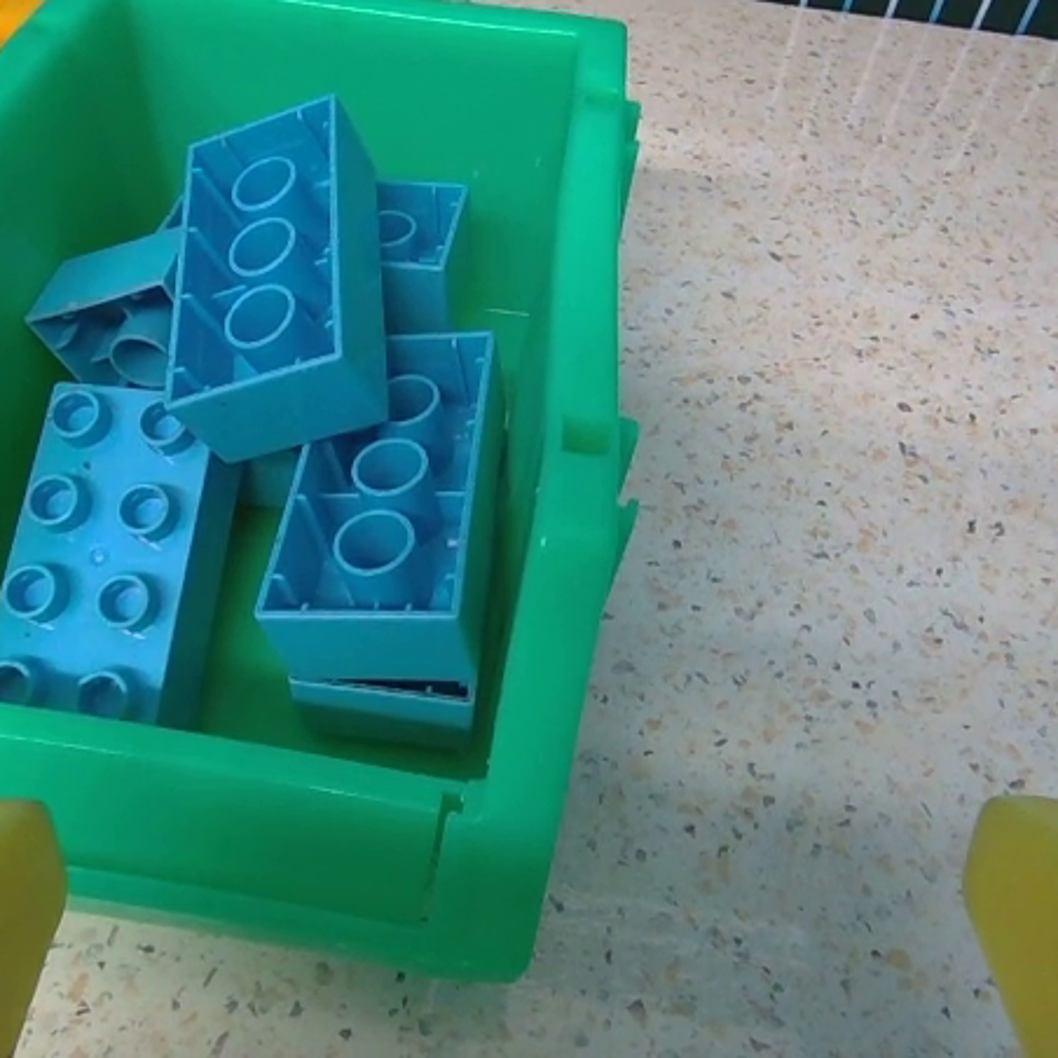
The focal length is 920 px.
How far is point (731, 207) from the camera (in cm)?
29.3
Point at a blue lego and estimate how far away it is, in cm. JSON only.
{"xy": [101, 626], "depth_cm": 15.3}
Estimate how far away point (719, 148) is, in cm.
31.5
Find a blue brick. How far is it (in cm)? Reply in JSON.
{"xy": [101, 314], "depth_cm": 17.2}
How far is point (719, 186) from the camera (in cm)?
30.1
